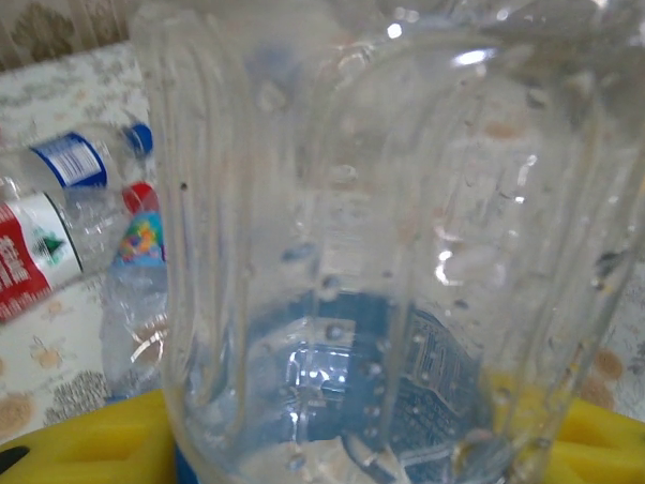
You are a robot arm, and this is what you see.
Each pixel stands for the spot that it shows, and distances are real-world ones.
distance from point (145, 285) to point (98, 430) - 9.9 inches
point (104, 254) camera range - 13.9 inches
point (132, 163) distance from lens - 16.8 inches
